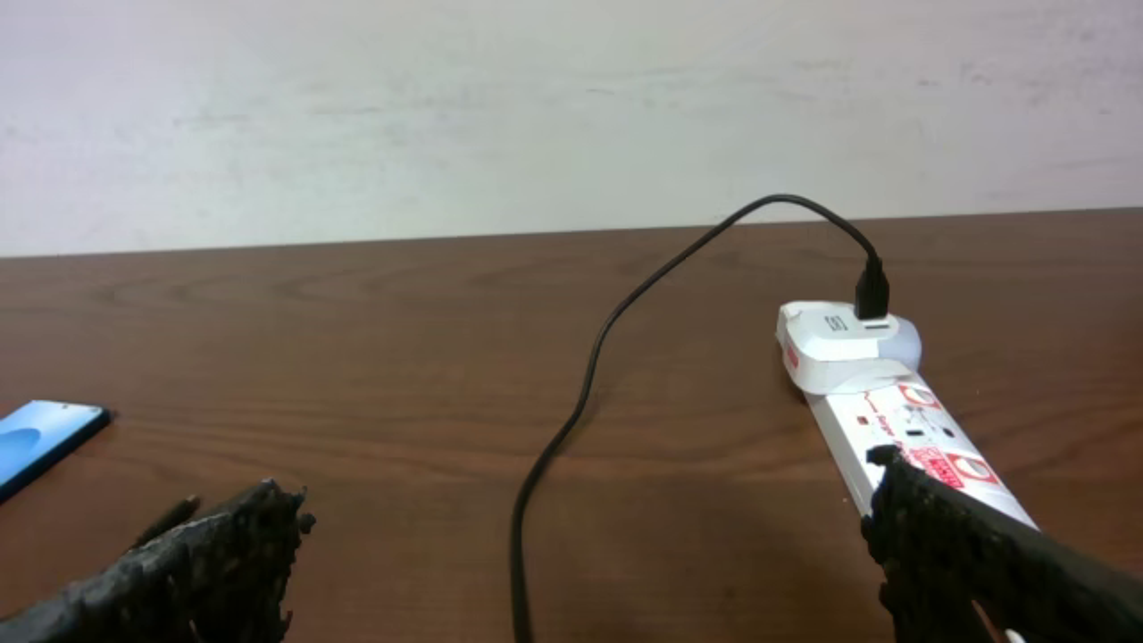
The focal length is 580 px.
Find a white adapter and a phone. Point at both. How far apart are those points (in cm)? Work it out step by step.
White adapter: at (850, 358), depth ≈ 32.0 cm
Phone: at (49, 427), depth ≈ 38.5 cm
Offset across the image ≈ 50.7 cm
Depth offset = 38.5 - 32.0 = 6.5 cm
Straight-line distance = √(offset across the image² + depth offset²) = √(50.7² + 6.5²) = 51.1 cm
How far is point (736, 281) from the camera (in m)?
0.496
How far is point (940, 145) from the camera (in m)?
0.546
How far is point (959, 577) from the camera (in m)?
0.075
